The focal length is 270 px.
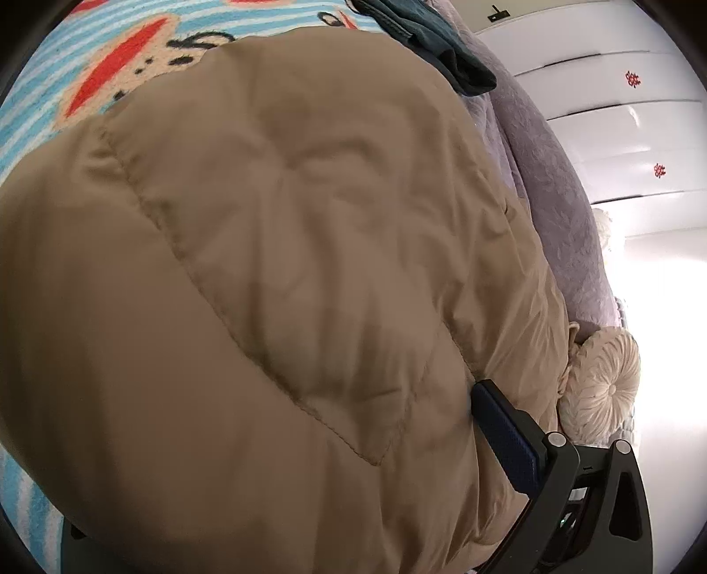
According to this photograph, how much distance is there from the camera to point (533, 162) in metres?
0.47

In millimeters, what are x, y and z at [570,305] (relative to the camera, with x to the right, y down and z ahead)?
(605, 13, 587)

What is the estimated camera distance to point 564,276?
1.837ft

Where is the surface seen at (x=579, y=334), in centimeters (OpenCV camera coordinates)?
(69.0, 10.3, 61.9)

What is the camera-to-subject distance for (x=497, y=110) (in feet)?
1.41

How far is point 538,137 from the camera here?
435 mm

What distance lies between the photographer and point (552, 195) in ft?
1.60

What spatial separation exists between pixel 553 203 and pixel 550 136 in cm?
17.0

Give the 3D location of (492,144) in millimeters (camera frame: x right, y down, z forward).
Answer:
(222, -253, 346)

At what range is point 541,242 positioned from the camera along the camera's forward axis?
0.55 metres

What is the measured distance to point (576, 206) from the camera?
0.48 meters

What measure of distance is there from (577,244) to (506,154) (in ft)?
1.07

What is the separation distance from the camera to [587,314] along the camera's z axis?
585mm

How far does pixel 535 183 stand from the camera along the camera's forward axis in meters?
0.49
